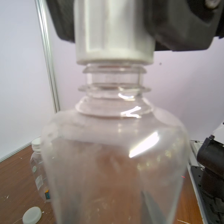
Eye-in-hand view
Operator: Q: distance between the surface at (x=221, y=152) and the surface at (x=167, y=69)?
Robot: Approximately 13.9 inches.
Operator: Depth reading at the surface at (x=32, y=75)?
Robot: Approximately 24.3 inches.
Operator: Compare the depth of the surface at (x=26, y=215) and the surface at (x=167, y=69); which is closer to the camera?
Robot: The surface at (x=26, y=215).
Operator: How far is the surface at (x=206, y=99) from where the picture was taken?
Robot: Approximately 21.1 inches.
